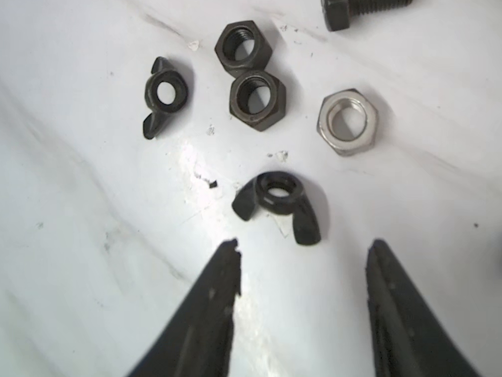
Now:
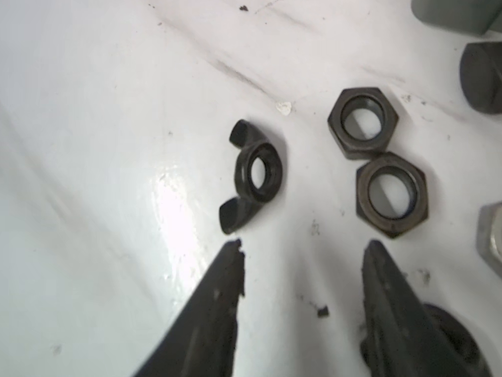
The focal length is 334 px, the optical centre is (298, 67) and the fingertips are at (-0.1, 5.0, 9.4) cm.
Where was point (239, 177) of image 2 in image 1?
[147, 95]
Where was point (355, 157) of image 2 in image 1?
[233, 73]
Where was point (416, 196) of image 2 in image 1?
[272, 96]
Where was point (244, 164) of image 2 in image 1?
[150, 86]
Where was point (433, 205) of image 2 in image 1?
[292, 104]
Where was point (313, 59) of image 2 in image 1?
[217, 4]
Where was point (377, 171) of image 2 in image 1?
[245, 81]
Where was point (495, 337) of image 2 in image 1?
[327, 190]
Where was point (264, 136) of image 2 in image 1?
[172, 66]
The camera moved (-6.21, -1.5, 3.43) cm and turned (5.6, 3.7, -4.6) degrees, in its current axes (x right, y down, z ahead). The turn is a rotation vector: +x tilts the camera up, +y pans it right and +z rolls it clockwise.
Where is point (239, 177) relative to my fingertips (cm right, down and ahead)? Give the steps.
Same point in image 1: (147, 95)
Lens distortion: small
With the camera's turn undone = (147, 95) rotated by (-5.6, -3.7, 4.6) degrees = (115, 116)
Parallax in x = 115 - 239 = -124 px
Pixels from centre = 115 - 298 = -183 px
Depth = (focal length * move right - pixels from centre * move ahead) / parallax = (334 * (-6.21) - (-183) * 3.43) / (-124) = (-2074.14 - (-627.69)) / (-124) = -1446.45 / (-124) = 11.7 cm
Right of the camera ~ -2.0 cm
Down from the camera ~ 3.6 cm
From the fingertips = (right, down, depth) - fingertips = (-2.0, 3.6, 11.7) - (-0.1, 5.0, 9.4) = (-1.9, -1.4, 2.3) cm
Is that point where the fingertips would close? no
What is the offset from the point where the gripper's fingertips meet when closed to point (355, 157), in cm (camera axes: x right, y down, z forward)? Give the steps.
Same point in image 1: (233, 73)
Lens distortion: small
With the camera's turn undone = (233, 73) rotated by (-5.6, -3.7, 4.6) degrees = (208, 100)
Parallax in x = 208 - 355 = -147 px
Pixels from centre = 208 - 298 = -90 px
Depth = (focal length * move right - pixels from centre * move ahead) / parallax = (334 * (-6.21) - (-90) * 3.43) / (-147) = (-2074.14 - (-308.7)) / (-147) = -1765.44 / (-147) = 12.0 cm
Right of the camera ~ 2.0 cm
Down from the camera ~ 3.0 cm
From the fingertips = (right, down, depth) - fingertips = (2.0, 3.0, 12.0) - (-0.1, 5.0, 9.4) = (2.1, -2.0, 2.6) cm
Is that point where the fingertips would close? no
